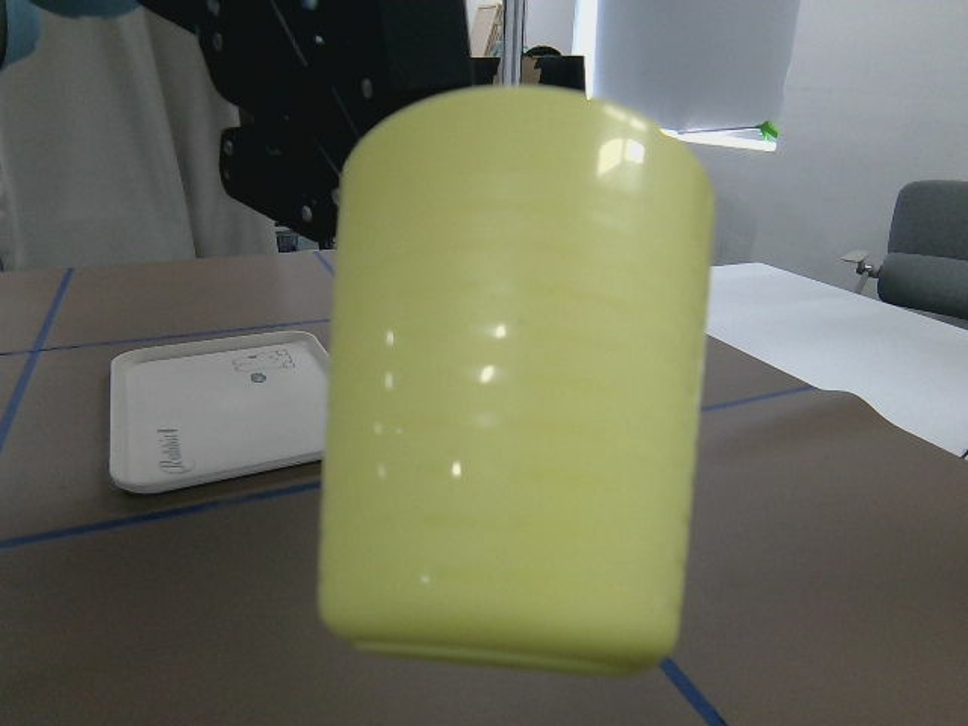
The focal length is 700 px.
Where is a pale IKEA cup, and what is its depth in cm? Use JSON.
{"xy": [522, 257], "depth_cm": 11.6}
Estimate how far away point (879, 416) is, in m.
0.712
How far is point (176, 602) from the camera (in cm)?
44.0
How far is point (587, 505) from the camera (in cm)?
11.3
